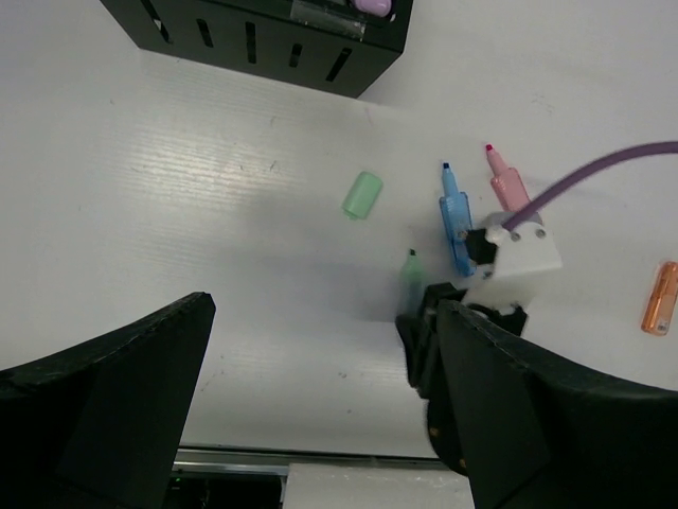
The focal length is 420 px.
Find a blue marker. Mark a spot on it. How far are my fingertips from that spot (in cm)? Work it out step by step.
Where the fingertips would meet: at (322, 304), depth ≈ 14.9 cm
Blue marker: at (456, 209), depth ≈ 39.9 cm
Forward = object depth - fingertip depth = 39.9 - 14.9 = 25.0 cm
Right of the fingertips ≈ 11.8 cm
Down from the fingertips ≈ -6.3 cm
Total distance = √(forward² + right² + down²) = √(25.0² + 11.8² + (-6.3)²) = 28.4 cm
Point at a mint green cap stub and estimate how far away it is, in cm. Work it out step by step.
Position in the image: (368, 185)
Opposite edges: (350, 218), (373, 174)
Span in pixels = √((373 - 350)² + (218 - 174)²) = 50 px
Actual span ≈ 4.5 cm
Depth = focal length × actual span / span in pixels = 420 × 4.5 / 50 = 37.8 cm
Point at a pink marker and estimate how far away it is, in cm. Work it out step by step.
Position in the image: (506, 182)
Opposite edges: (490, 183), (516, 170)
Span in pixels = √((516 - 490)² + (183 - 170)²) = 29 px
Actual span ≈ 2.8 cm
Depth = focal length × actual span / span in pixels = 420 × 2.8 / 29 = 40.6 cm
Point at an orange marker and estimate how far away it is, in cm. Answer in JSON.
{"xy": [662, 299], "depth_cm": 46.2}
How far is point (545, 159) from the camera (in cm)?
42.3
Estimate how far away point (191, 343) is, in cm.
13.1
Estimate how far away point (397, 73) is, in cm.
38.3
